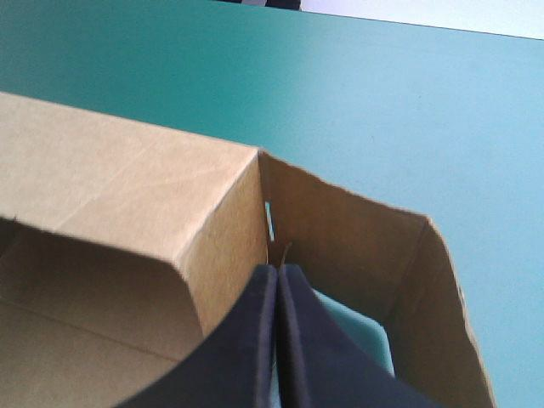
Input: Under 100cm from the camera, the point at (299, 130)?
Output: Yes.
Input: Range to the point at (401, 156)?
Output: 47.5cm.
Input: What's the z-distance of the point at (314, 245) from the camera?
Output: 33.5cm.
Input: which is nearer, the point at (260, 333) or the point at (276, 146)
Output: The point at (260, 333).
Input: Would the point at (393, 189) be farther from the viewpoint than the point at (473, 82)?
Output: No.
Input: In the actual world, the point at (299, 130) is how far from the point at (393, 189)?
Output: 13.0cm.
